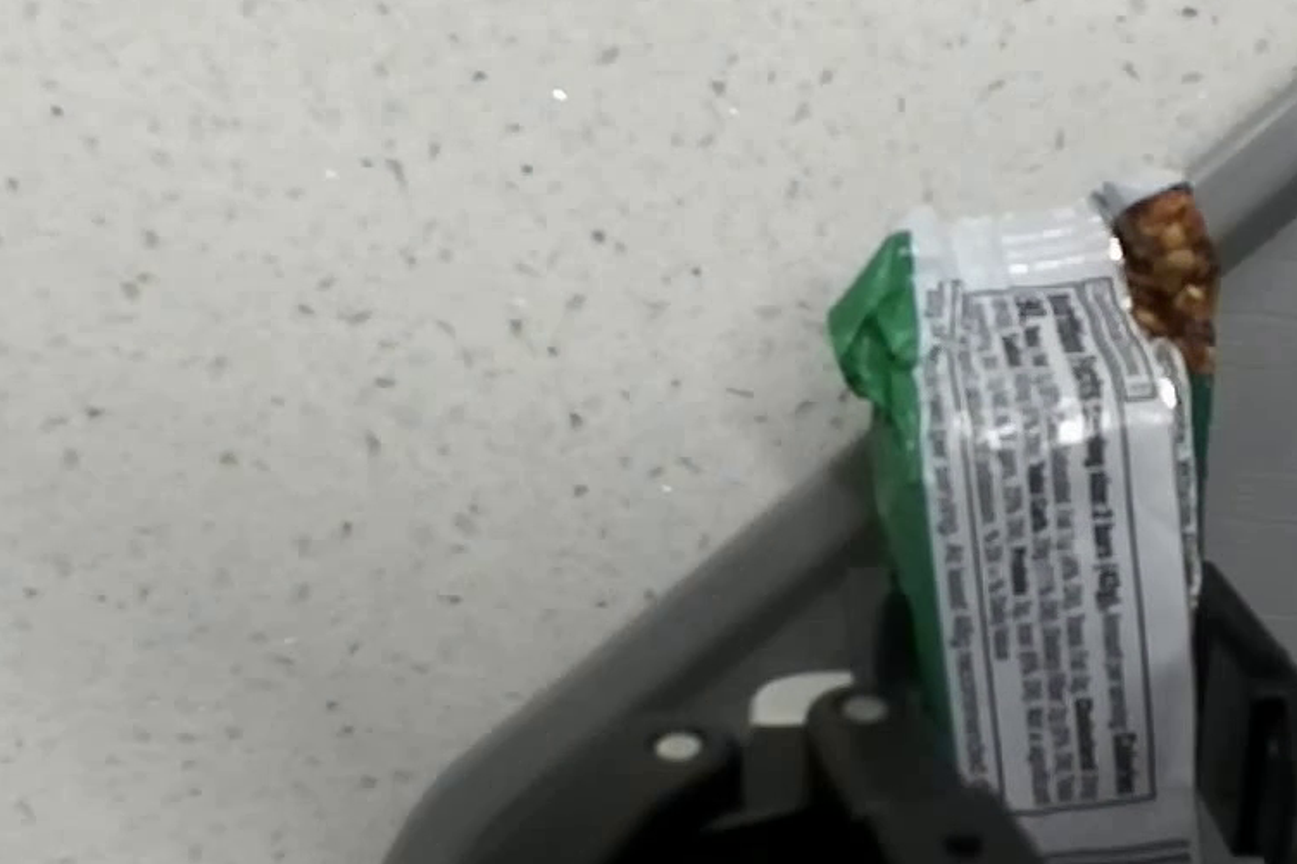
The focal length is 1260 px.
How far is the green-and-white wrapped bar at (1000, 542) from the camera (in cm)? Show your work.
True span ≈ 3.7 cm
Opposite edges: (886, 540), (1198, 547)
Span in pixels = √((1198 - 886)² + (547 - 540)²) = 312 px
Distance = focal length × true span / span in pixels = 1260 × 3.7 / 312 = 14.9 cm
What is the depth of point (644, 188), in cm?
19.7
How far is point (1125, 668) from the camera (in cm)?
15.0
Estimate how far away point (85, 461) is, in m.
0.202
